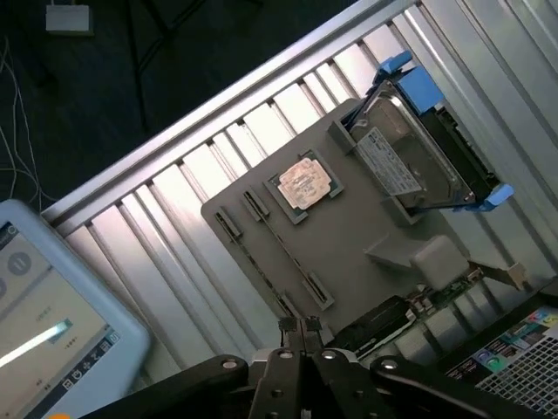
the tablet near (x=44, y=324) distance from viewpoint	33.8 centimetres
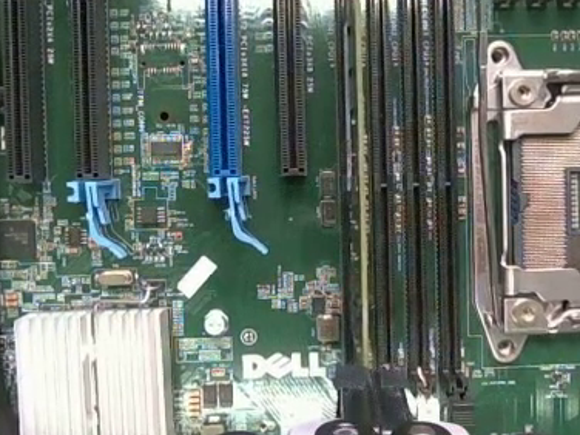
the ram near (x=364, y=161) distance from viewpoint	19.0 centimetres
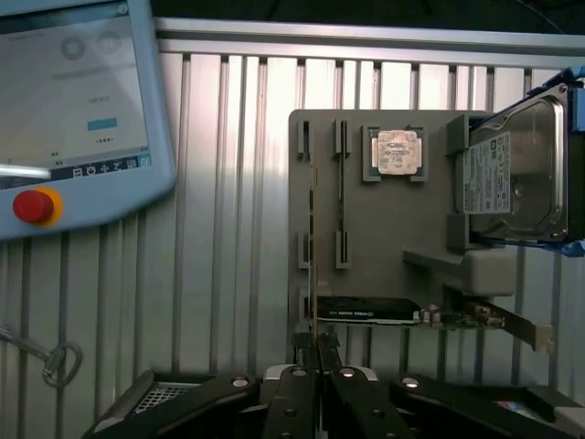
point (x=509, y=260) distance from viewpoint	23.0 centimetres
